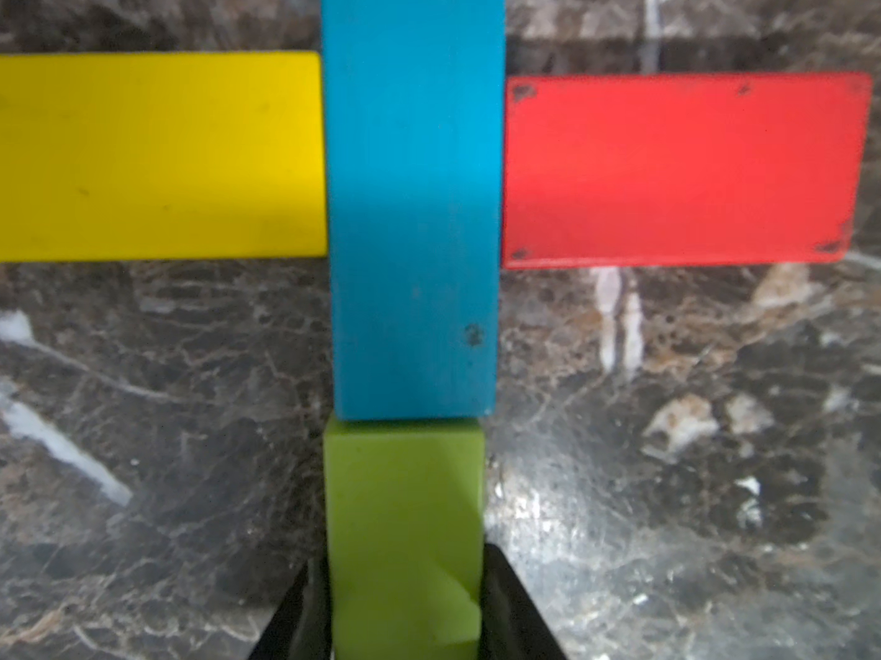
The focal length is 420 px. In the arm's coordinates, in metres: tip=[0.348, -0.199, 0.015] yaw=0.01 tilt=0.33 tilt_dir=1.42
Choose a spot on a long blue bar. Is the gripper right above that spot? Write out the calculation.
Long blue bar: at (412, 190)
Spot straight below the gripper: (398, 562)
Error right in the image ≈ 0.002 m
Error up in the image ≈ 0.074 m
Image right, in the arm's axes = (cos(yaw), sin(yaw)) = (cos(0.01), sin(0.01)) = (1.000, 0.010)
Image up, in the arm's axes = (-sin(yaw), cos(yaw)) = (-0.010, 1.000)
Move = error right × image right + error up × image up = 0.002 × (1.000, 0.010) + 0.074 × (-0.010, 1.000) = (0.001, 0.074) m
New position = tip + move = (0.348, -0.199) + (0.001, 0.074) = (0.349, -0.125) m
Length of the move = √(0.001² + 0.074²) = 0.074 m
Lined up (within 0.02 m)? 0.074 ≥ 0.02, so no
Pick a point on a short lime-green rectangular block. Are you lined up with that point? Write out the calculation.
Short lime-green rectangular block: at (403, 531)
Spot straight below the gripper: (398, 562)
Error right in the image ≈ 0.000 m
Error up in the image ≈ 0.016 m
Image right, in the arm's axes = (cos(yaw), sin(yaw)) = (cos(0.01), sin(0.01)) = (1.000, 0.010)
Image up, in the arm's axes = (-sin(yaw), cos(yaw)) = (-0.010, 1.000)
Move = error right × image right + error up × image up = 0.000 × (1.000, 0.010) + 0.016 × (-0.010, 1.000) = (0.000, 0.016) m
New position = tip + move = (0.348, -0.199) + (0.000, 0.016) = (0.348, -0.183) m
Length of the move = √(0.000² + 0.016²) = 0.016 m
Lined up (within 0.02 m)? 0.016 < 0.02, so yes
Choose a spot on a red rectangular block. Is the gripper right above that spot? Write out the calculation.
Red rectangular block: at (677, 172)
Spot straight below the gripper: (398, 562)
Error right in the image ≈ 0.046 m
Error up in the image ≈ 0.077 m
Image right, in the arm's axes = (cos(yaw), sin(yaw)) = (cos(0.01), sin(0.01)) = (1.000, 0.010)
Image up, in the arm's axes = (-sin(yaw), cos(yaw)) = (-0.010, 1.000)
Move = error right × image right + error up × image up = 0.046 × (1.000, 0.010) + 0.077 × (-0.010, 1.000) = (0.045, 0.077) m
New position = tip + move = (0.348, -0.199) + (0.045, 0.077) = (0.393, -0.122) m
Length of the move = √(0.045² + 0.077²) = 0.089 m
Lined up (within 0.02 m)? 0.089 ≥ 0.02, so no
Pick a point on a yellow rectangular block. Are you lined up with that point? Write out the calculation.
Yellow rectangular block: at (135, 158)
Spot straight below the gripper: (398, 562)
Error right in the image ≈ -0.043 m
Error up in the image ≈ 0.078 m
Image right, in the arm's axes = (cos(yaw), sin(yaw)) = (cos(0.01), sin(0.01)) = (1.000, 0.010)
Image up, in the arm's axes = (-sin(yaw), cos(yaw)) = (-0.010, 1.000)
Move = error right × image right + error up × image up = -0.043 × (1.000, 0.010) + 0.078 × (-0.010, 1.000) = (-0.044, 0.078) m
New position = tip + move = (0.348, -0.199) + (-0.044, 0.078) = (0.304, -0.121) m
Length of the move = √((-0.044)² + 0.078²) = 0.090 m
Lined up (within 0.02 m)? 0.090 ≥ 0.02, so no
